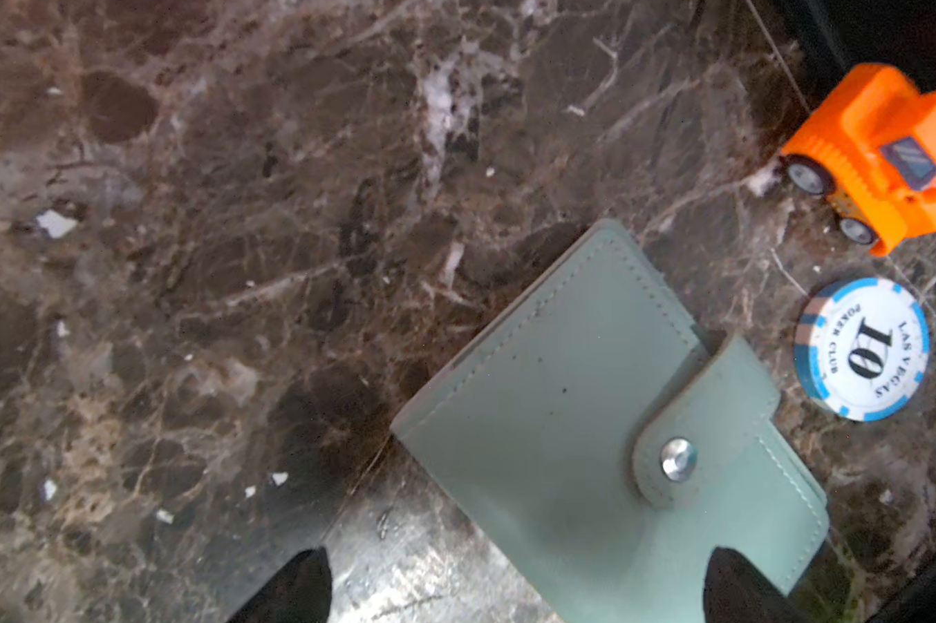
Which vertical way does the arm shift, in its camera's picture, to aim straight at the chip at pixel [863, 347]? Reply in plain English. It has to go up to point at the chip at pixel [863, 347].
For alignment with the chip at pixel [863, 347], is a left correction of the hand required? Write 1 for yes and 0 for no. 0
Tell me the distance from the camera to the chip at pixel [863, 347]. Reply in plain English. It's 137 mm away.
